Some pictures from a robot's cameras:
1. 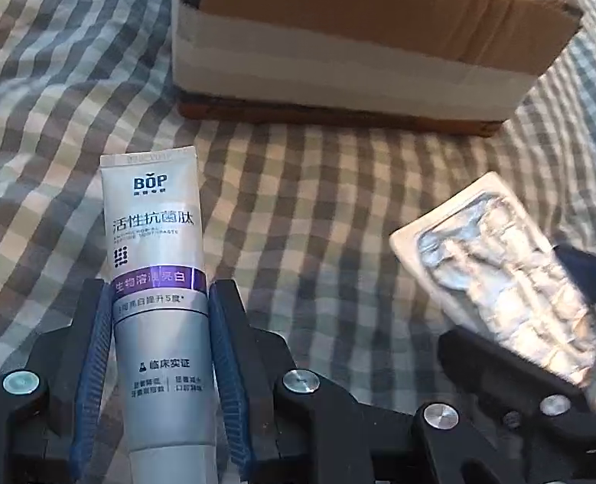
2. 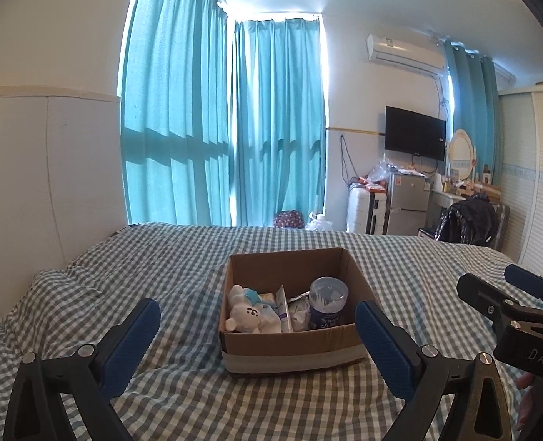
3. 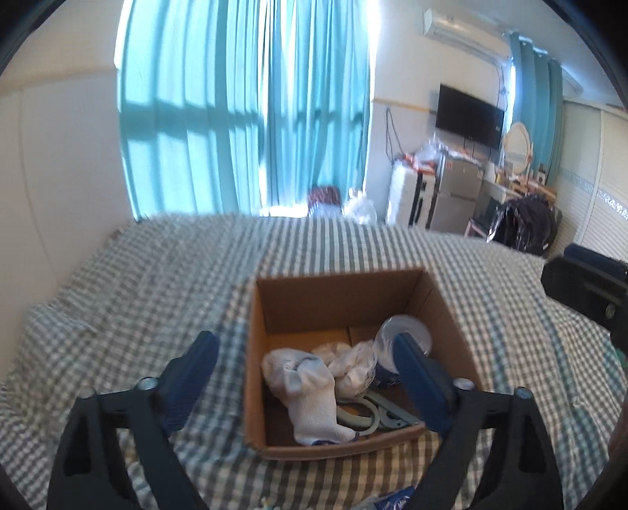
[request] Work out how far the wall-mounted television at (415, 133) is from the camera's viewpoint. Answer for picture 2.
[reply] From the lens, the wall-mounted television at (415, 133) is about 75.9 inches away.
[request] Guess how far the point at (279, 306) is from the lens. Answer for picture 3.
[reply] As far as I can tell, the point at (279, 306) is 12.0 inches from the camera.
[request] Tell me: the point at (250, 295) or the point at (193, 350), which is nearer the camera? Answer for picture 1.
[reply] The point at (250, 295) and the point at (193, 350) differ in depth, and the closer of them is the point at (193, 350).
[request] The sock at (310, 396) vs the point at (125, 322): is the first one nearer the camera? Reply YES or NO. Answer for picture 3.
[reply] YES
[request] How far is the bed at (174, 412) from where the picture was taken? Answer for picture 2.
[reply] Measured from the camera, the bed at (174, 412) is 7.9 inches away.
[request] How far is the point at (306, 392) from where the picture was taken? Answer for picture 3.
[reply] Looking through the camera, the point at (306, 392) is about 7.9 inches away.
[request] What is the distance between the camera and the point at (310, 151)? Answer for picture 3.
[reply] The z-distance from the camera to the point at (310, 151) is 81.0 inches.
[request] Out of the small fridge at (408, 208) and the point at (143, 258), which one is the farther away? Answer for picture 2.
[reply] Between the small fridge at (408, 208) and the point at (143, 258), the object deeper in the scene is the small fridge at (408, 208).
